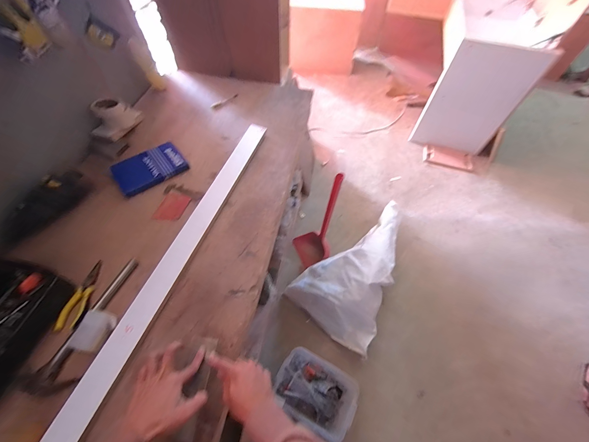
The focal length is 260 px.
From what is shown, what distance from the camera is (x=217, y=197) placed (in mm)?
803

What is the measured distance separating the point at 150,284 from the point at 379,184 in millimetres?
1779

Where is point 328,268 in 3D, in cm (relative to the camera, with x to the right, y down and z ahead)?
(18.1, 25.2, 136.5)

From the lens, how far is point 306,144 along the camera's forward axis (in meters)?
1.756

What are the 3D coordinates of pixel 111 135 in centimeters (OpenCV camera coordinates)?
(-66.1, -30.8, 92.2)

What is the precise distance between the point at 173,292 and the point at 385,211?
1.177 metres

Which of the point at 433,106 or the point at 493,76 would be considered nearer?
the point at 493,76

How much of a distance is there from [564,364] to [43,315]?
2.226 meters

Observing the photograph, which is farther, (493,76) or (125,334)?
(493,76)

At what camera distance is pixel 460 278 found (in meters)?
1.720

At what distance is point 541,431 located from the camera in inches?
48.01

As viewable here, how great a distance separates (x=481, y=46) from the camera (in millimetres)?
1668

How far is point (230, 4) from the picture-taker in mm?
1042

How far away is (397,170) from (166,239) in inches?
74.37

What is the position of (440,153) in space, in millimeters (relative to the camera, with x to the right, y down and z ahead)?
(1283, -592, 2243)

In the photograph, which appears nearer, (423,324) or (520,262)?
(423,324)

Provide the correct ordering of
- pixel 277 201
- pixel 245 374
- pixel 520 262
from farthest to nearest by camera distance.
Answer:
pixel 520 262, pixel 277 201, pixel 245 374

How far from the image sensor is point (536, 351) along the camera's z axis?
4.500 ft

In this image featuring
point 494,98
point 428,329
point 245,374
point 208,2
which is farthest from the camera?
point 494,98

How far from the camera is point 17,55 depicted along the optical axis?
660mm

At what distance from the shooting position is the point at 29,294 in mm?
638

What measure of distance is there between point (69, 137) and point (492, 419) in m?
2.208

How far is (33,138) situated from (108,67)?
323 mm
